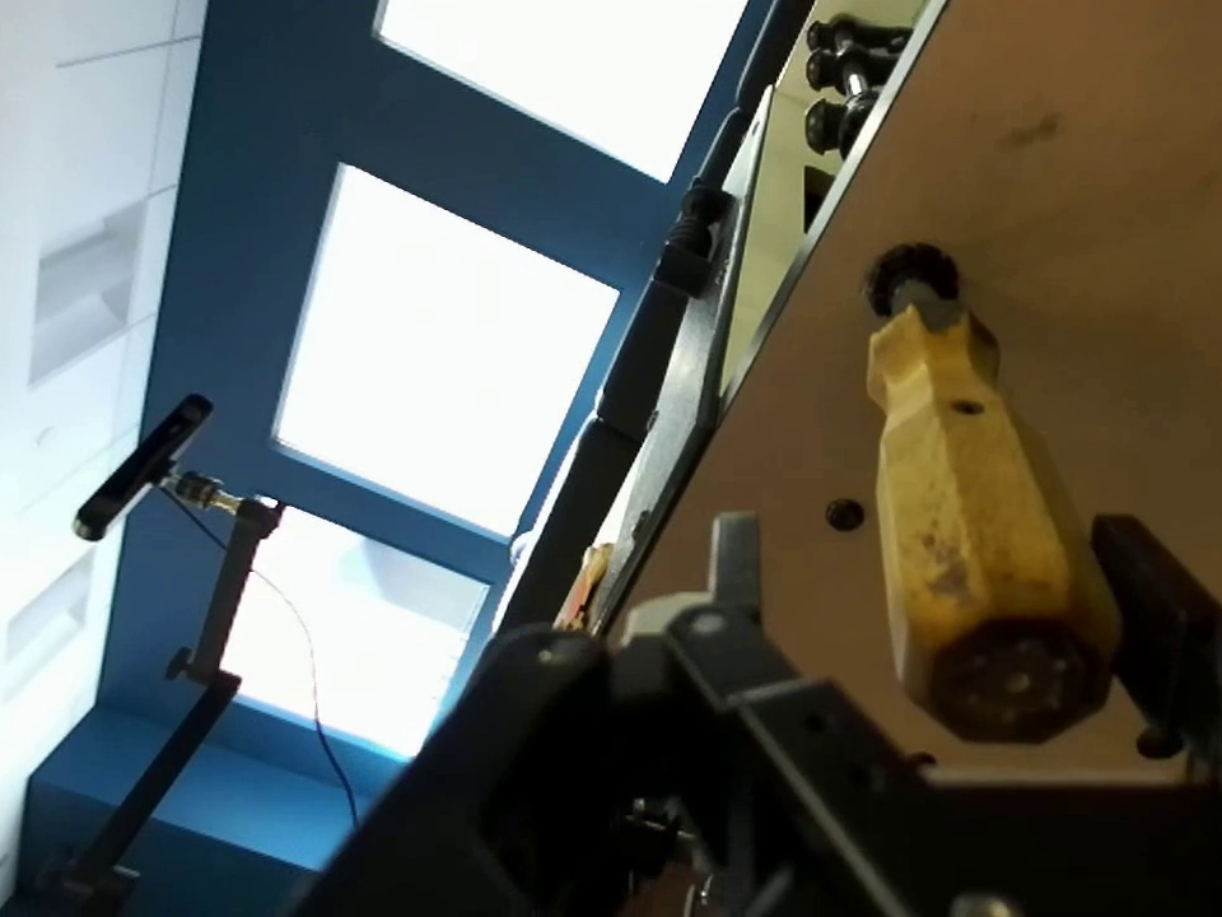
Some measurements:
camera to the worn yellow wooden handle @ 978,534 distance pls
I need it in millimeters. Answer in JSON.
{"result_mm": 150}

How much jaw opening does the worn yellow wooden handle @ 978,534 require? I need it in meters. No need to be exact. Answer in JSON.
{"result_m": 0.03}

